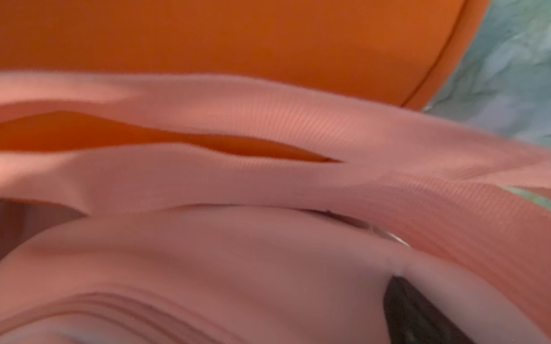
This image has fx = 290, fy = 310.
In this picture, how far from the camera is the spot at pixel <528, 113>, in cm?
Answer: about 12 cm
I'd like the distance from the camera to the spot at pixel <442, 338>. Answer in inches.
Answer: about 3 in
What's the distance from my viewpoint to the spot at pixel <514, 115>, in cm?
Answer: about 12 cm
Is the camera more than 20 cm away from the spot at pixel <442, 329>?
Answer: nope
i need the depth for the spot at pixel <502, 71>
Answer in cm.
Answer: about 11 cm
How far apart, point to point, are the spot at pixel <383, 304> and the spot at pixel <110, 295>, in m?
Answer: about 0.08 m
